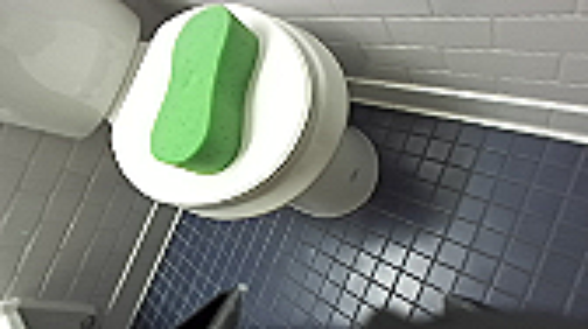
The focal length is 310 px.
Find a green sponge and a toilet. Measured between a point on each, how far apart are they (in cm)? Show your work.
Green sponge: pixel (197, 131), depth ≈ 37.8 cm
Toilet: pixel (302, 166), depth ≈ 40.3 cm
Gap in the image plane ≈ 13.8 cm
Depth gap = 40.3 − 37.8 = 2.5 cm
Distance = √(gap in the image plane² + depth gap²) = √(13.8² + 2.5²) = 14.0 cm
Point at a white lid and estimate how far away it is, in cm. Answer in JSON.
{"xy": [278, 103], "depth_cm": 40.1}
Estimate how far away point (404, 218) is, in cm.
71.2
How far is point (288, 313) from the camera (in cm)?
80.3
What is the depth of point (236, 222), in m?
0.98
